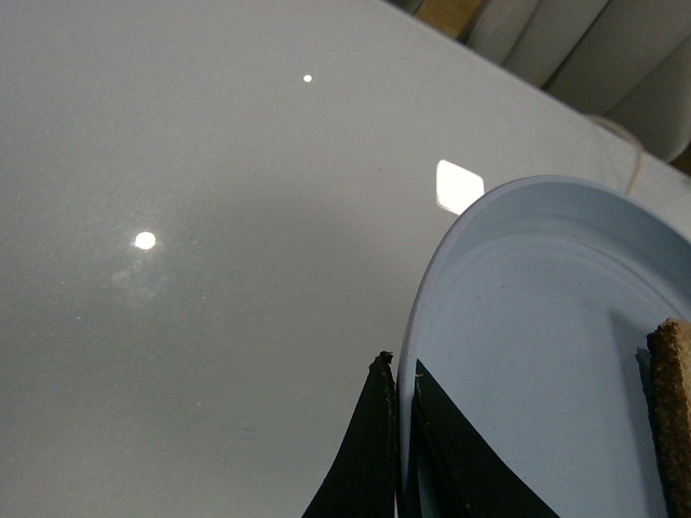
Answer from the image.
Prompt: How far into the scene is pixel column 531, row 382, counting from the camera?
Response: Estimated at 0.131 meters.

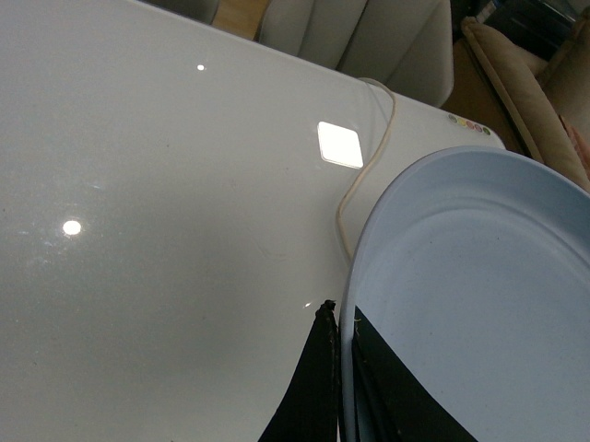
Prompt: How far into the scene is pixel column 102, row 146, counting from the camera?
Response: Estimated at 0.403 meters.

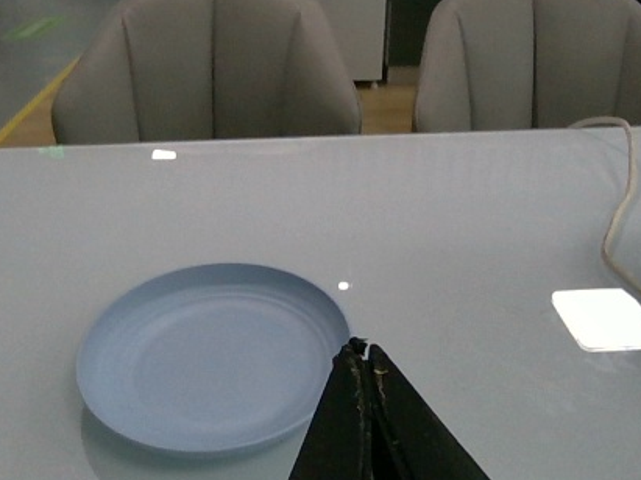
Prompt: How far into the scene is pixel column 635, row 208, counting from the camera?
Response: Estimated at 0.681 meters.

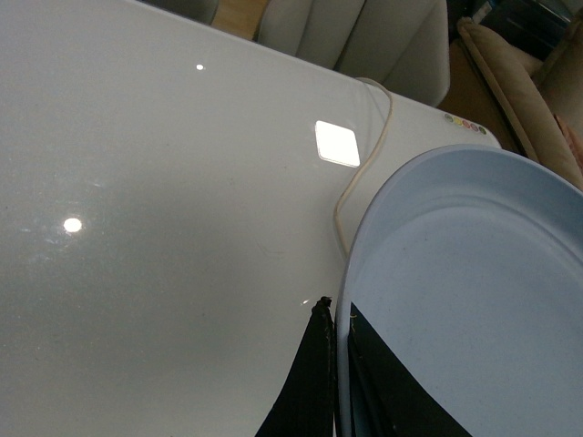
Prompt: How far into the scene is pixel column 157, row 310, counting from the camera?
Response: Estimated at 0.339 meters.

